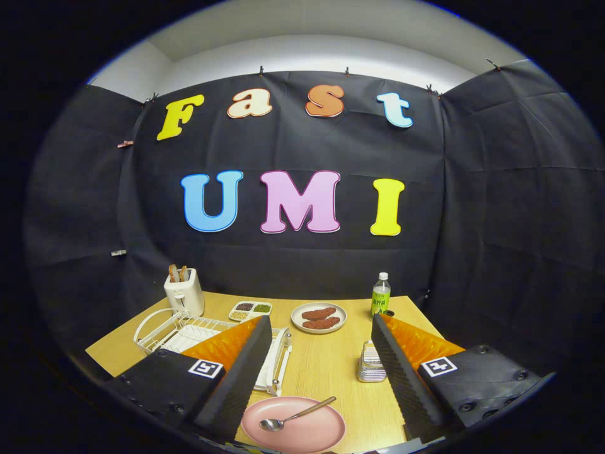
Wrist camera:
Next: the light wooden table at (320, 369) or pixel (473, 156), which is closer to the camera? the light wooden table at (320, 369)
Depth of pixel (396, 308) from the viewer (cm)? around 71cm
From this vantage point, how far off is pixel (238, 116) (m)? around 0.87m
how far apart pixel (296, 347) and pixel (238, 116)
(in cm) around 116cm
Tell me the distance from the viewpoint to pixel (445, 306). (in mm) around 823mm
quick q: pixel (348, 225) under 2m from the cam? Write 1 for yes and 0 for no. 1
